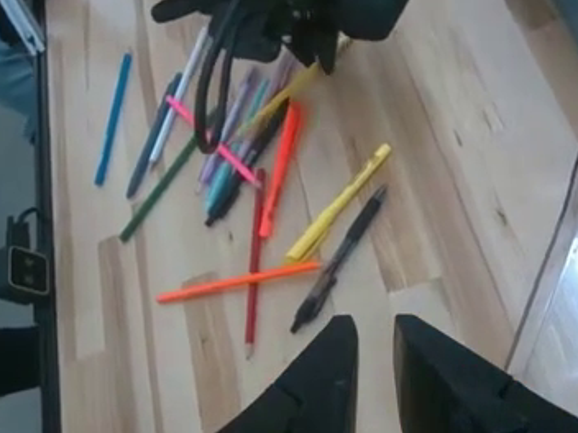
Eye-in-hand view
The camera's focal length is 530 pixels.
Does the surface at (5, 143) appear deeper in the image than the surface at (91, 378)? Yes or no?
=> Yes
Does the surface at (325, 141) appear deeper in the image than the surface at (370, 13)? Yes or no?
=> Yes
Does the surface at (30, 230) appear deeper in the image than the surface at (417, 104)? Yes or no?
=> Yes
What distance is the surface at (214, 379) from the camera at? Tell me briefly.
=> Roughly 43.8 centimetres from the viewpoint.
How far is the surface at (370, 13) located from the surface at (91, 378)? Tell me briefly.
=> Just about 39.0 centimetres.
